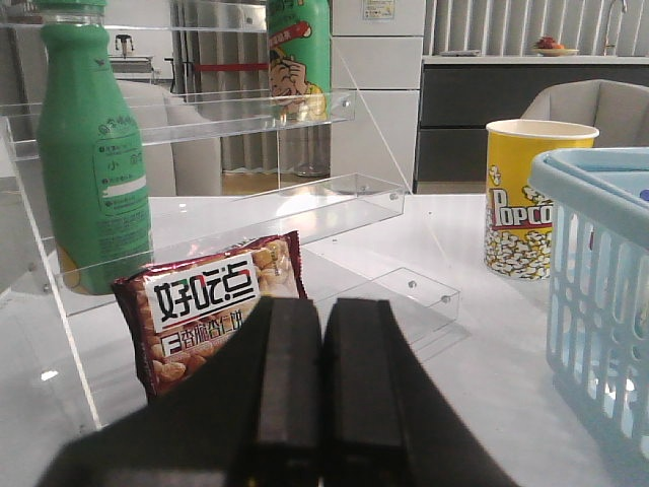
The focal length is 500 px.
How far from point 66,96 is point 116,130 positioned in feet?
0.112

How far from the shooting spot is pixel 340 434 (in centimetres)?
7.0

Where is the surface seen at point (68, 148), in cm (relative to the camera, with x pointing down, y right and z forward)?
(-4.6, -16.3, 31.9)

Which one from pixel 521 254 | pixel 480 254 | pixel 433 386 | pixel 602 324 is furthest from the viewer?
pixel 480 254

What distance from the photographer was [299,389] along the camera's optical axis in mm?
82

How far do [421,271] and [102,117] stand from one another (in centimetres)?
42.6

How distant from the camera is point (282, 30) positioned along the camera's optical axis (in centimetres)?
50.1

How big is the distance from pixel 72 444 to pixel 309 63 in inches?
19.10

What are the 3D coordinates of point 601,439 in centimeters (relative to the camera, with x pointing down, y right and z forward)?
(15.4, 19.5, 35.3)

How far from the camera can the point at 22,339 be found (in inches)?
19.01

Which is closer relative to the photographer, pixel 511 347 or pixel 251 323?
pixel 251 323

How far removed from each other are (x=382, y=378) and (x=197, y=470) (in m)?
0.035

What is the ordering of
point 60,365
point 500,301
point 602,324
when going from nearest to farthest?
point 602,324, point 60,365, point 500,301

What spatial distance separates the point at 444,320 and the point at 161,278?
1.004 feet

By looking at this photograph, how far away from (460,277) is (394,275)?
0.081 m

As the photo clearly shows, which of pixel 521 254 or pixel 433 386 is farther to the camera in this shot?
pixel 521 254

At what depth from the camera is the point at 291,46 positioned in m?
0.502

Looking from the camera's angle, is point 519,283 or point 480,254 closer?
point 519,283

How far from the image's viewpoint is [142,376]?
327mm

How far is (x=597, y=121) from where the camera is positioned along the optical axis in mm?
1671

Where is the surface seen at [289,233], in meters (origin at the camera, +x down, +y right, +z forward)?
(0.010, -0.029, 0.402)

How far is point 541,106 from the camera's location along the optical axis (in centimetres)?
169.6

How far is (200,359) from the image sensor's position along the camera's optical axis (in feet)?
1.117
